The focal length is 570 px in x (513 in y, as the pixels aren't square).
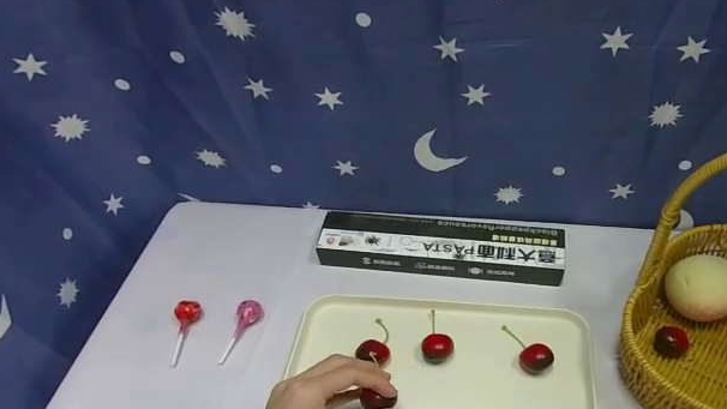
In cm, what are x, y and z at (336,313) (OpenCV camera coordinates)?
(-2.9, 13.1, 61.6)

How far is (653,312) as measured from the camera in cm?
57.4

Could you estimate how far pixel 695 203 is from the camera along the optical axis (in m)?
0.639

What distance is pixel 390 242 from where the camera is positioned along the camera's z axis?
2.158 ft

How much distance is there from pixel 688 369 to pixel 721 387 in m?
0.033

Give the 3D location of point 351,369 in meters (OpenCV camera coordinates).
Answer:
(-0.010, 0.146, 0.445)

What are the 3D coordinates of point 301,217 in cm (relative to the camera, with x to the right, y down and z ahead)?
(-7.6, 2.0, 74.2)

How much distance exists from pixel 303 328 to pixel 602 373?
0.312 m

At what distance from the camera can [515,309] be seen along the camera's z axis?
23.44 inches

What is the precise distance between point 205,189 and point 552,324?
46.6 centimetres

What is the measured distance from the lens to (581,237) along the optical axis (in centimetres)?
71.6

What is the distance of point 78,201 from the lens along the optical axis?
2.233 ft

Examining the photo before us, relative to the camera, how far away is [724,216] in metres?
0.636

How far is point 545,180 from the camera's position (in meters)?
0.663

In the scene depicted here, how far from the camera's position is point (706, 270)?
0.532m
